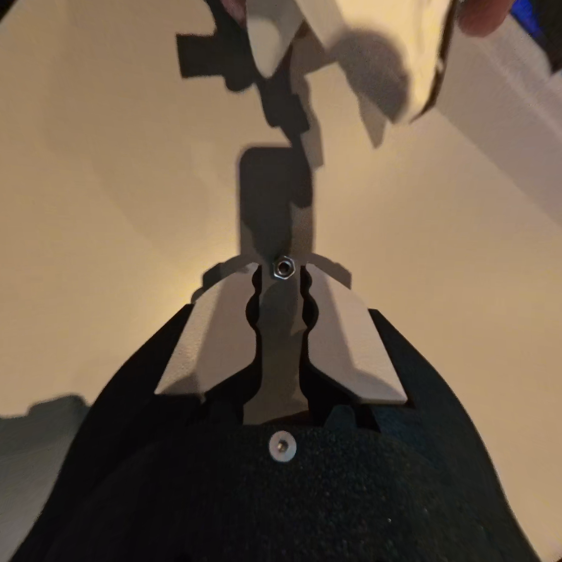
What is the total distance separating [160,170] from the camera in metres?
0.143

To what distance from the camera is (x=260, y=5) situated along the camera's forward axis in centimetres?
6.6

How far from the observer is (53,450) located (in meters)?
0.154

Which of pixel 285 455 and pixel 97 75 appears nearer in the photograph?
pixel 285 455

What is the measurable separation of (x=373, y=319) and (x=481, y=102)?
182 millimetres

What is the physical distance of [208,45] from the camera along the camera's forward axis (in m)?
0.138

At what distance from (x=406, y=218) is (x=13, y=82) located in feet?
0.803

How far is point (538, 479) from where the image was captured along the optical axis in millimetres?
196

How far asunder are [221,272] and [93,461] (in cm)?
11.3

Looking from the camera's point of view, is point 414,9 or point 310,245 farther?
point 310,245

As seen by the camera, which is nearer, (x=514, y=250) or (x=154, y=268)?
(x=154, y=268)

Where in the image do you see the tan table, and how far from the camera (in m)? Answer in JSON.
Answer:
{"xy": [106, 182], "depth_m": 0.140}

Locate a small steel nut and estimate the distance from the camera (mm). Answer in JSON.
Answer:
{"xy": [282, 267], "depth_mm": 156}

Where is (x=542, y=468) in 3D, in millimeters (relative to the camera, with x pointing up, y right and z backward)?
(-155, 217, -195)

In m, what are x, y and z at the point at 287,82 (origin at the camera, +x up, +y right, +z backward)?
(0.122, 0.004, -0.145)

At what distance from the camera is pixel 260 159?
148 mm

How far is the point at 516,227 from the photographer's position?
170 millimetres

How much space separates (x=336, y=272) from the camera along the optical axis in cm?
16.1

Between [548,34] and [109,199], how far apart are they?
18.5 cm
